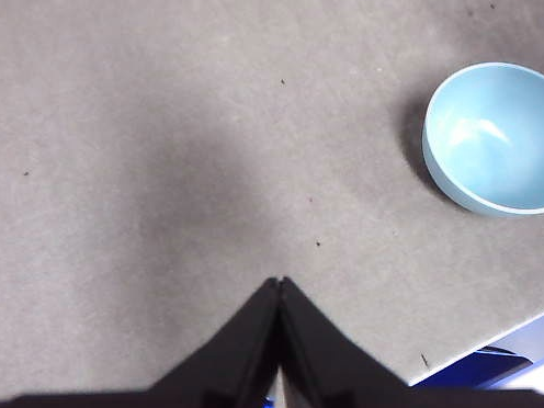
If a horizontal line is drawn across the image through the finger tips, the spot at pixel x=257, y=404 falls below it.
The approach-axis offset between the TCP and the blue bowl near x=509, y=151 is 29 cm.
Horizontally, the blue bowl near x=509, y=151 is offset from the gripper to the right.
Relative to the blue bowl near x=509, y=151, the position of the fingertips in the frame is lower.
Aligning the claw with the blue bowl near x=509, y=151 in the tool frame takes 19 cm right and 4 cm down.
